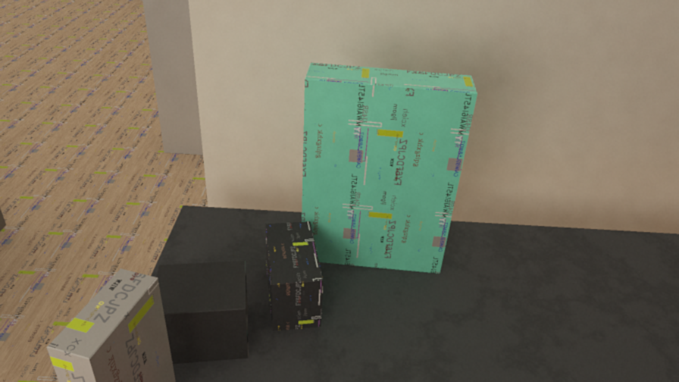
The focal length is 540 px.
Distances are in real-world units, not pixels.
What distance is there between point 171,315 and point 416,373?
11.21 inches

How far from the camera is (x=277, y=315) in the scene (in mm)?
659

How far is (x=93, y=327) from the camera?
429mm

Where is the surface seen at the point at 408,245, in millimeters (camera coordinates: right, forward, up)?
(96, 755, -75)

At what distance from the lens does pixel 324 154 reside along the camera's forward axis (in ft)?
2.249

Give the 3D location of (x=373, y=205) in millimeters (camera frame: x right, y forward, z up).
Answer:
(46, 723, -20)

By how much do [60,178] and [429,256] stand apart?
209.3 centimetres

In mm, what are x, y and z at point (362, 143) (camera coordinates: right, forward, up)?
(29, 673, 59)

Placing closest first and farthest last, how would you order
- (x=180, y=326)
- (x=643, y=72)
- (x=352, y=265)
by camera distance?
(x=180, y=326)
(x=352, y=265)
(x=643, y=72)

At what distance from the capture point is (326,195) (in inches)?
28.32

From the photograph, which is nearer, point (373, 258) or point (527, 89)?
point (373, 258)

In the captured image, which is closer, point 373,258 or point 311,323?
point 311,323

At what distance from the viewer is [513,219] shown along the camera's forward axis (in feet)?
3.656

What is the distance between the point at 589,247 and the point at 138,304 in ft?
2.242

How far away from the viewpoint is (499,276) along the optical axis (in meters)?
0.782

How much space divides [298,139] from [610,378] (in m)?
0.635

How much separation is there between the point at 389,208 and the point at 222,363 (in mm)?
285

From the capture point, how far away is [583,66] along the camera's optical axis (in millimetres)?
933

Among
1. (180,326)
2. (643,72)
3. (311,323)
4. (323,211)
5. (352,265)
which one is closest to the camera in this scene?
(180,326)

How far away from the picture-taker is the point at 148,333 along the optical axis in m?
0.484

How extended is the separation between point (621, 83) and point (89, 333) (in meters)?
0.915

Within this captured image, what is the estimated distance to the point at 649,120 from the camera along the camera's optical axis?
0.987m
